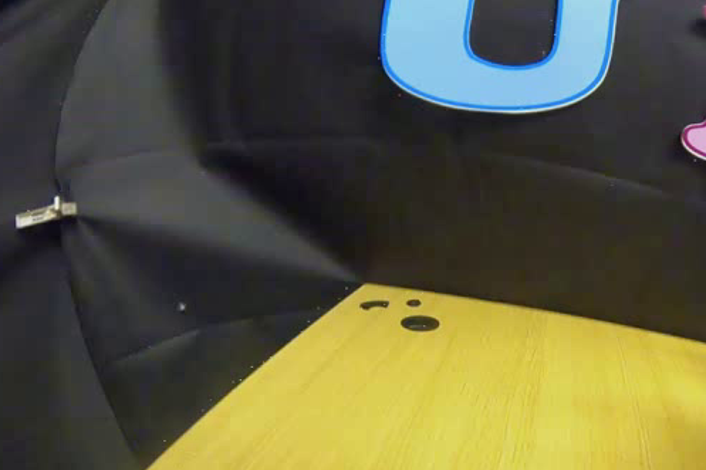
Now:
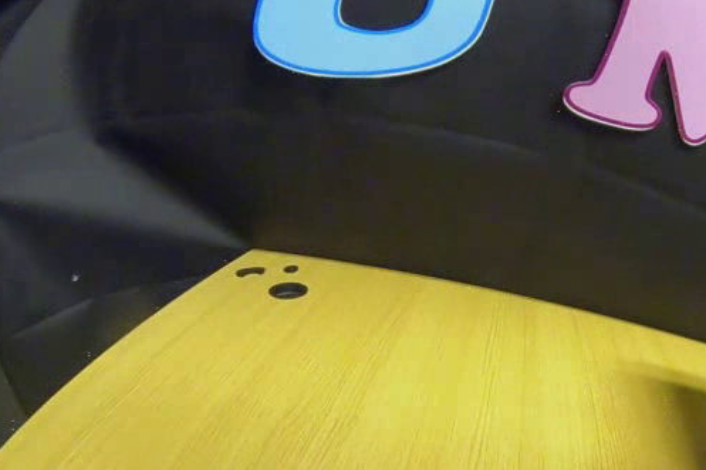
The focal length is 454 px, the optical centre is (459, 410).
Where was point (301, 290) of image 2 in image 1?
[432, 323]
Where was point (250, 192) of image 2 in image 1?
[365, 223]
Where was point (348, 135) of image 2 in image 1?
[479, 169]
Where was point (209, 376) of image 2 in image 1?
[371, 404]
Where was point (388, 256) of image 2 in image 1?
[514, 289]
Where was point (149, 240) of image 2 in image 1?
[259, 269]
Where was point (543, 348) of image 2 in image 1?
[671, 376]
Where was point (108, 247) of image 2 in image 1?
[215, 274]
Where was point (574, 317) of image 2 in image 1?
[685, 347]
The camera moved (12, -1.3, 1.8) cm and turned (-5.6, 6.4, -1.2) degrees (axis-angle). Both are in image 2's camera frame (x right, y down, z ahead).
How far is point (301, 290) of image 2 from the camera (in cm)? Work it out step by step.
In image 1: (432, 323)
Lens distortion: too large to triangulate
Depth by eye ≈ 60.6 cm
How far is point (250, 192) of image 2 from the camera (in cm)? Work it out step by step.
In image 1: (365, 223)
Lens distortion: too large to triangulate
Depth by eye ≈ 55.6 cm
